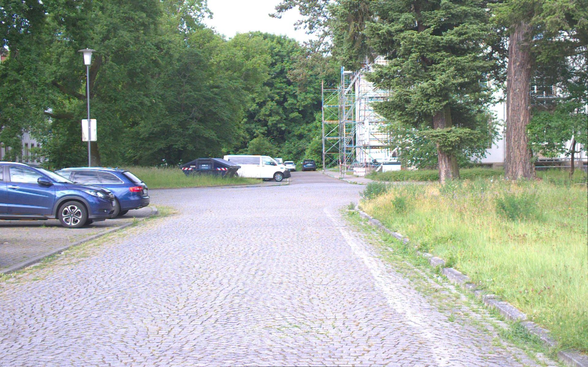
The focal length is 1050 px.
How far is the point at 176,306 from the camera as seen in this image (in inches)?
417

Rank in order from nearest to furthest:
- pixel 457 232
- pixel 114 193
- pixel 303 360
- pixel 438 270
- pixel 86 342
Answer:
pixel 303 360
pixel 86 342
pixel 438 270
pixel 457 232
pixel 114 193

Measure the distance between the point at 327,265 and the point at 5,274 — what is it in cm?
447

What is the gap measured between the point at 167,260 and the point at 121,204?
10.3 metres

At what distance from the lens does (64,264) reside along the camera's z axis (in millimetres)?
16127

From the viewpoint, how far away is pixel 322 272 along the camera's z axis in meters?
13.6

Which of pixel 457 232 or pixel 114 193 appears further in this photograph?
pixel 114 193

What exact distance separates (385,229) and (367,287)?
35.3ft

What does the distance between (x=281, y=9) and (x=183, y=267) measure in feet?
92.9

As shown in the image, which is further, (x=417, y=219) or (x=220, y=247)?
(x=417, y=219)

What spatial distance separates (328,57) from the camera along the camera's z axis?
134 ft

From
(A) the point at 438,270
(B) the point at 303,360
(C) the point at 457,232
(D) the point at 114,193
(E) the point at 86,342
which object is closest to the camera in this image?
(B) the point at 303,360

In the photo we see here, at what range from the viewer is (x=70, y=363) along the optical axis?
7.73 meters

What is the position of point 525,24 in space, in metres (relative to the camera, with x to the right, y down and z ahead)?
(7.50, -4.97, 33.82)

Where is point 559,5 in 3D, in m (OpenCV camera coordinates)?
(7.64, -4.97, 30.02)

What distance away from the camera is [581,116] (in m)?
35.3

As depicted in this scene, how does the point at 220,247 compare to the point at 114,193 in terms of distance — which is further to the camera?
the point at 114,193

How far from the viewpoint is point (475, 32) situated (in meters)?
35.8

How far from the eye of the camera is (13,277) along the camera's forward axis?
1434 cm

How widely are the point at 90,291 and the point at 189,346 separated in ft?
12.9

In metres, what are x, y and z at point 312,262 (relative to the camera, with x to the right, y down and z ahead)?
(0.29, 1.17, 14.89)

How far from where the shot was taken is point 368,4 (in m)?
37.4

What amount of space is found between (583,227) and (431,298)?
741cm
